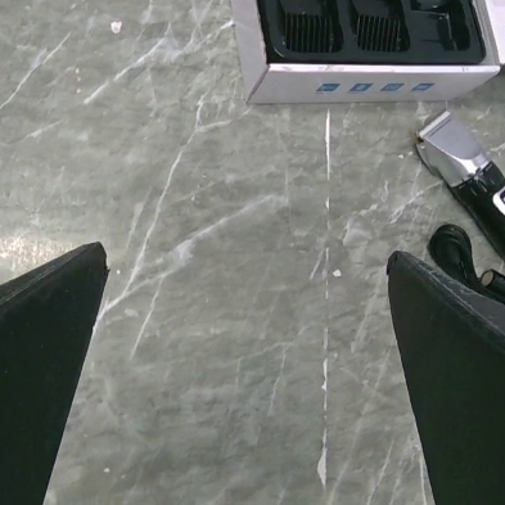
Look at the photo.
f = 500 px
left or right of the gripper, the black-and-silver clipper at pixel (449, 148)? Right.
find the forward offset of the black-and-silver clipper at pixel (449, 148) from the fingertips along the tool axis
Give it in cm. About 21.7 centimeters.
